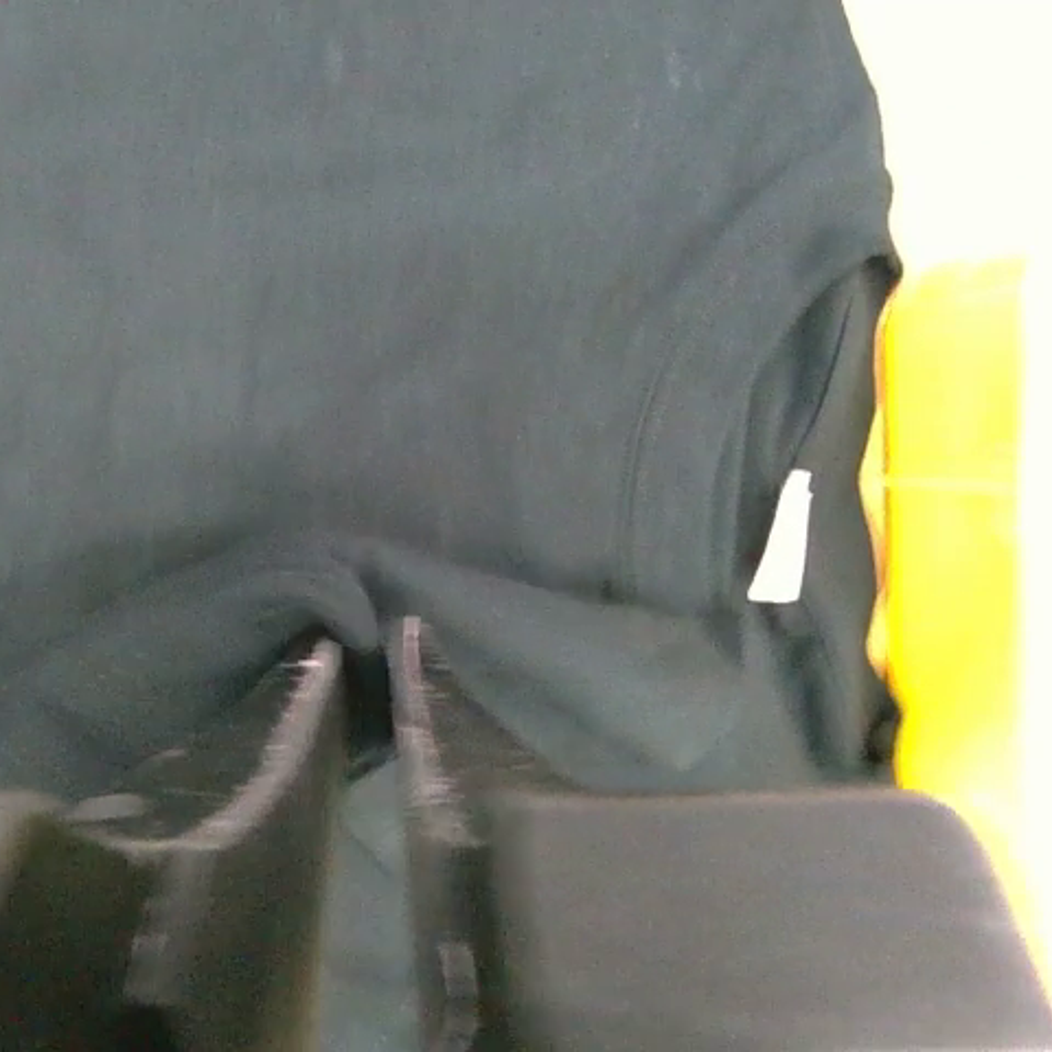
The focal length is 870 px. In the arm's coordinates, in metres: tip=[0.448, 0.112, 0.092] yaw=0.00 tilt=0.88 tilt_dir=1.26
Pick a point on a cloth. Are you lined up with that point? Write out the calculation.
Cloth: pixel (147, 340)
Spot straight below the gripper: (286, 600)
Offset right in the picture ≈ -0.031 m
Offset up in the picture ≈ 0.060 m
Picture right, in the arm's axes = (cos(yaw), sin(yaw)) = (cos(0.00), sin(0.00)) = (1.000, 0.000)
Picture up, in the arm's axes = (-sin(yaw), cos(yaw)) = (0.000, 1.000)
Move = offset right * picture right + offset up * picture up = -0.031 * (1.000, 0.000) + 0.060 * (0.000, 1.000) = (-0.031, 0.060) m
Goal = tip + move = (0.448, 0.112) + (-0.031, 0.060) = (0.417, 0.172) m
Distance to move = sqrt((-0.031)^2 + 0.060^2) = 0.068 m
Lined up (within 0.02 m)? 0.068 >= 0.02, so no
